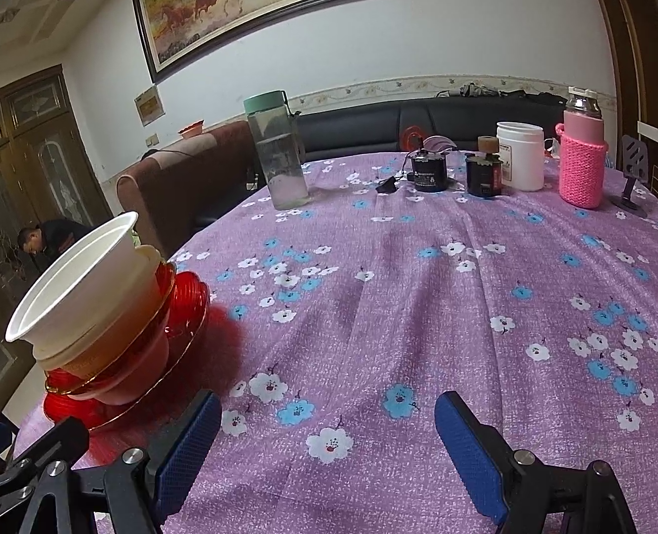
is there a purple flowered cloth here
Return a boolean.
true
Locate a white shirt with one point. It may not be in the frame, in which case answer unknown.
unknown
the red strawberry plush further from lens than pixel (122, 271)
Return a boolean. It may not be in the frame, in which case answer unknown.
unknown
